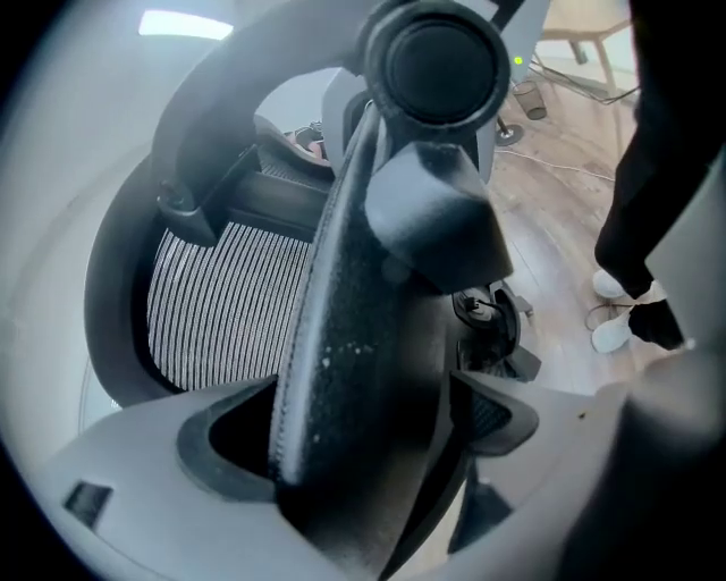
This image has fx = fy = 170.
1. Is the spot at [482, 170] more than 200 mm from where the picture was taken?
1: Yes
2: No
2
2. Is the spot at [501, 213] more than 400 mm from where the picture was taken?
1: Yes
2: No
1
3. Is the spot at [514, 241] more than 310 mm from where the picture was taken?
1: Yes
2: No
1
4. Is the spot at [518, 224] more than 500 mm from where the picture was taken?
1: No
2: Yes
2
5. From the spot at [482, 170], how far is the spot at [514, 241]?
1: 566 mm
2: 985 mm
2
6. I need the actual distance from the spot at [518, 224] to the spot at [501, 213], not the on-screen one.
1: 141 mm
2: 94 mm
1
